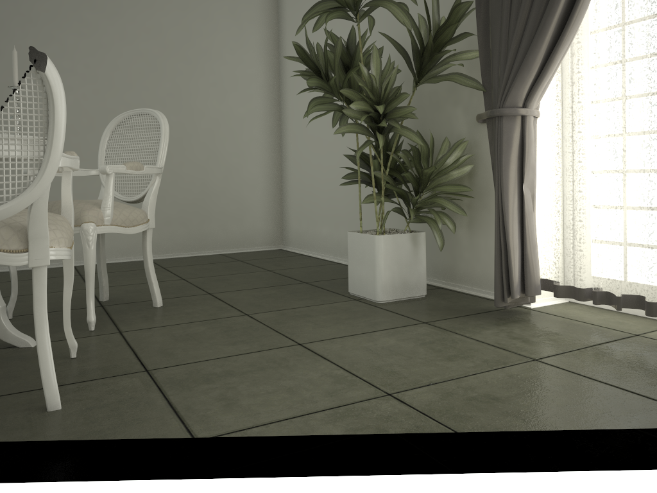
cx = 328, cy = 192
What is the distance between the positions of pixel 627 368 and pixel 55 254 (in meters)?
1.85

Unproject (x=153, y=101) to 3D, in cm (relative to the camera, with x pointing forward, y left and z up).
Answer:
(484, 150, 78)

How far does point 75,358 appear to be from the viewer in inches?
82.8

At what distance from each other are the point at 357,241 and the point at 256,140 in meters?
2.47

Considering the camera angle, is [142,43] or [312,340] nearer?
[312,340]

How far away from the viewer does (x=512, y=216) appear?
2471 mm

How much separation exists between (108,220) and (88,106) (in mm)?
2373

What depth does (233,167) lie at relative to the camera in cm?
519

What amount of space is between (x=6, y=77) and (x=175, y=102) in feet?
4.22

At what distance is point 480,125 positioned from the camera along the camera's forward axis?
3.07 meters

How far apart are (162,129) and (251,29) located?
2564mm

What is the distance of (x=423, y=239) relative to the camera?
120 inches

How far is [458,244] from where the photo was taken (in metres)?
3.25

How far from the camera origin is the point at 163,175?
4884 mm

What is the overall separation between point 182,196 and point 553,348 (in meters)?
3.60

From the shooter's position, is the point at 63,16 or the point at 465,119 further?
the point at 63,16

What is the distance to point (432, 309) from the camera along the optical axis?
277 centimetres

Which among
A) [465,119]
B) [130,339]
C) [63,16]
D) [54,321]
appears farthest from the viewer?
[63,16]

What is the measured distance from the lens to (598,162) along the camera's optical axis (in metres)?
2.37

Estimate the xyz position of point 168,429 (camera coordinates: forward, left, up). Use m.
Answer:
(1.48, 0.42, -0.62)

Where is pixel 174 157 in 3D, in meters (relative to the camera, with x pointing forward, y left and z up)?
(4.93, 1.34, 0.31)

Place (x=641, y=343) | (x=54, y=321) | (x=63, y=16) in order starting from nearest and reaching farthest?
(x=641, y=343) → (x=54, y=321) → (x=63, y=16)

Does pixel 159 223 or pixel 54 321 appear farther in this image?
pixel 159 223
